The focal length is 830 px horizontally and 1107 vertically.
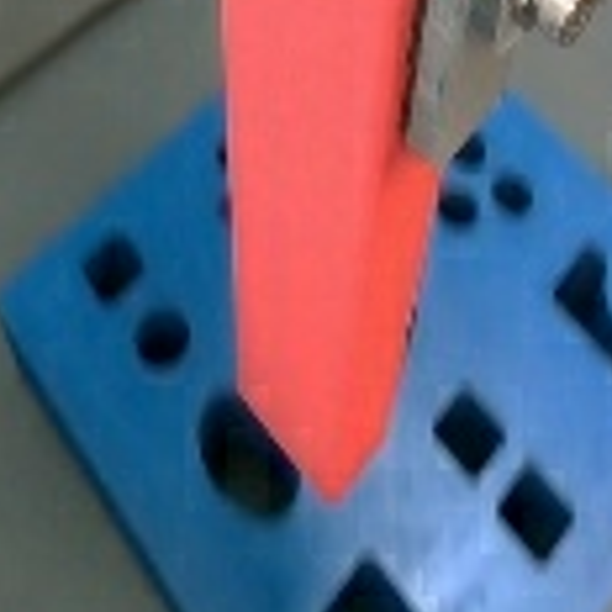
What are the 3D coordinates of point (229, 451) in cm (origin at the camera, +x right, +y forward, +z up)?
(-3.3, 36.6, -4.6)

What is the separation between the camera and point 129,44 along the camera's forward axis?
1.481ft

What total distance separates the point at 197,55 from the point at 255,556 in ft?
0.755

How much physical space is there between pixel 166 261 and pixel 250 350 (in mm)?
128

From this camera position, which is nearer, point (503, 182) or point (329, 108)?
point (329, 108)

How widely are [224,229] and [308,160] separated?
202mm

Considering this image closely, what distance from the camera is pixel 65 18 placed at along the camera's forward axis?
17.47 inches

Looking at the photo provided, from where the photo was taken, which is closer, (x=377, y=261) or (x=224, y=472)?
(x=377, y=261)

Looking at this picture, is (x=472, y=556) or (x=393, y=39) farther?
(x=472, y=556)

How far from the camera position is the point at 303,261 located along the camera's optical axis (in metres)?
0.177

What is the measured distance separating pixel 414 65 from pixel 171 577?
207 millimetres

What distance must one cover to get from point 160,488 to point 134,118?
0.588ft

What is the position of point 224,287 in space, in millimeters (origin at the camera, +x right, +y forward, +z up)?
(-34, 343, 6)

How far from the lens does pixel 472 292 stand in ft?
1.142

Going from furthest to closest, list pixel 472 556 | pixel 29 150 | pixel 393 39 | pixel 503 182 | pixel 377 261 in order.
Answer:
pixel 29 150
pixel 503 182
pixel 472 556
pixel 377 261
pixel 393 39

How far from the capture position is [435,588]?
30.3 centimetres

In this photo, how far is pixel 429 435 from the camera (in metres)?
0.324

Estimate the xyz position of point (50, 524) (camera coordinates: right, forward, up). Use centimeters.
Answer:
(-10.7, 35.3, -6.8)

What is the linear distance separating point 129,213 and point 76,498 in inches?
3.67

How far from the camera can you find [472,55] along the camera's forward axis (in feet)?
0.404

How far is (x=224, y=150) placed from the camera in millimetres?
376

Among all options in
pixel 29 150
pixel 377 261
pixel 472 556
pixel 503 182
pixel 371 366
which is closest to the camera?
pixel 377 261

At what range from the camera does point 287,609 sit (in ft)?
0.973
